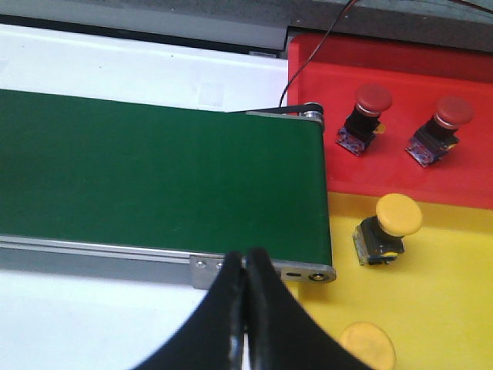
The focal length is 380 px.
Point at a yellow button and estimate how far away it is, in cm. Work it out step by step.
Location: (389, 228)
Opposite edges: (377, 215), (422, 215)
Apparent span = 422 - 377 = 45 px
True span ≈ 3.6 cm
Depth = focal length * true span / apparent span = 380 * 3.6 / 45 = 30.4 cm
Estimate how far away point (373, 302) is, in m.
0.344
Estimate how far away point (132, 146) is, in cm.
34.1
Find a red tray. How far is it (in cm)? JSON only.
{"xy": [400, 165], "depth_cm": 43.6}
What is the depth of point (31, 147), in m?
0.332
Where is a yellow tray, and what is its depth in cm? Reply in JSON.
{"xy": [439, 309], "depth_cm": 34.3}
